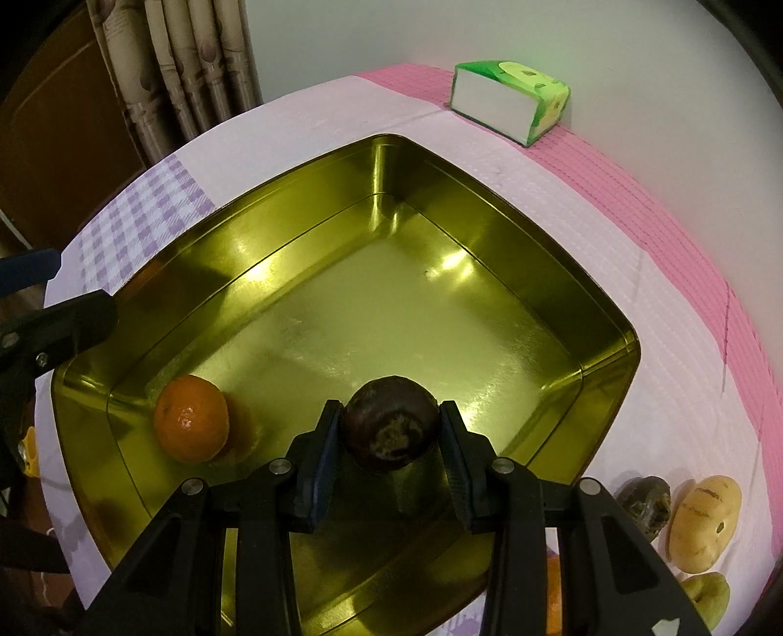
- If some code reports x(the dark brown round fruit at (390, 428)) > x(the orange at (191, 424)) for this photo, which way across the image, right or left, does its x-axis run?
= right
- With only rightward moves allowed in the camera's view, which of the orange at (191, 424) or the dark brown round fruit at (390, 428) should be moved to close the gap between them?
= the orange
